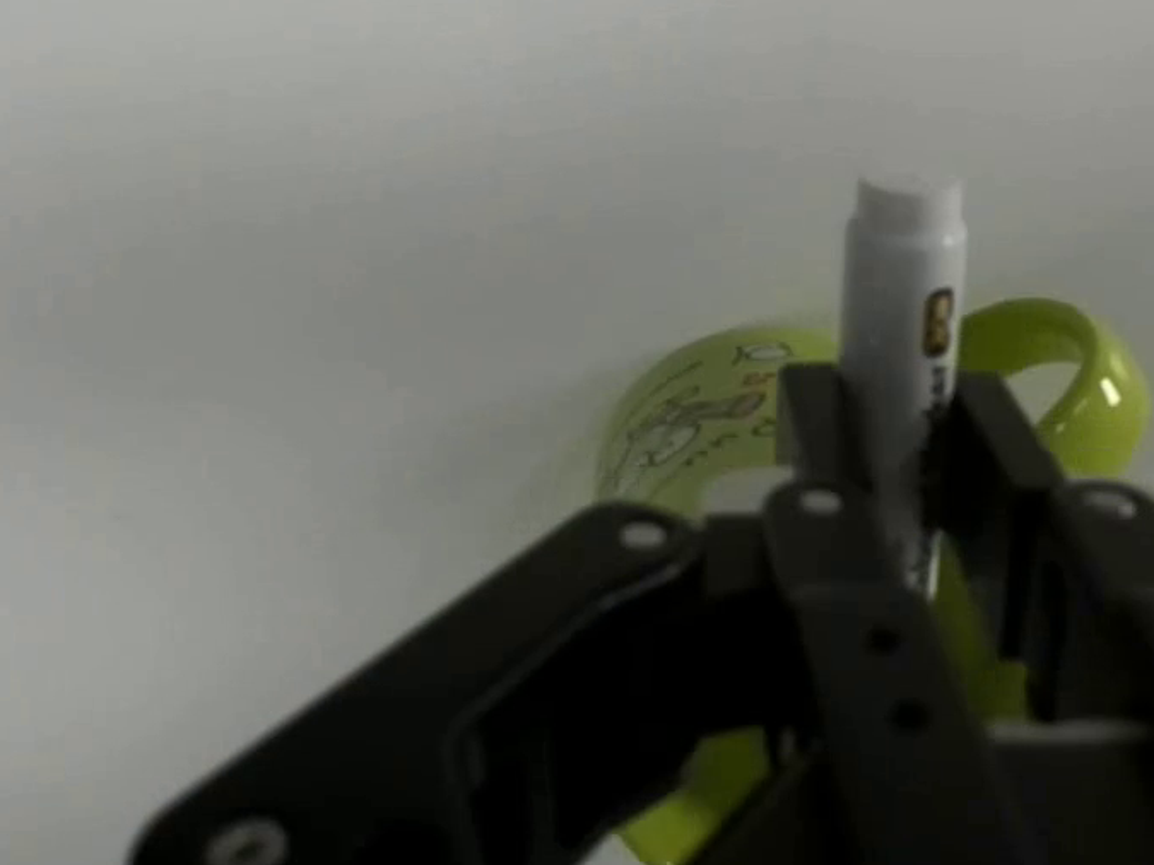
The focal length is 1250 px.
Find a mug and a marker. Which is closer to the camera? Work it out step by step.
Mug: at (693, 417), depth ≈ 25.6 cm
Marker: at (906, 226), depth ≈ 15.5 cm
Depths: 15.5 < 25.6
Answer: marker
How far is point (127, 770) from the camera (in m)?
0.313
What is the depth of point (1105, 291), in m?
0.293
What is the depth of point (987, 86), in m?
0.279
